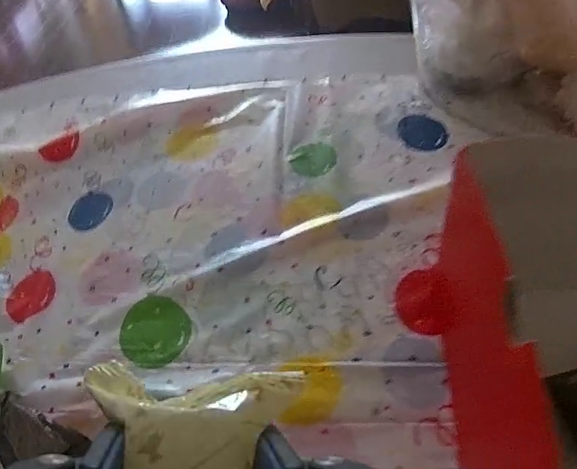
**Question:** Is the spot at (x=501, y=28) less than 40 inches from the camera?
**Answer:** yes

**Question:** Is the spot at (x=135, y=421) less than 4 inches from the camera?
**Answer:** no

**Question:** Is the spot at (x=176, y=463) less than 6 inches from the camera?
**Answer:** yes

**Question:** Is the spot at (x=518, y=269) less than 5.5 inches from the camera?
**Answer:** no

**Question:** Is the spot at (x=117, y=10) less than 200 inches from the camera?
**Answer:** yes

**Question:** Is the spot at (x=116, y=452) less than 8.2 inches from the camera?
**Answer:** yes

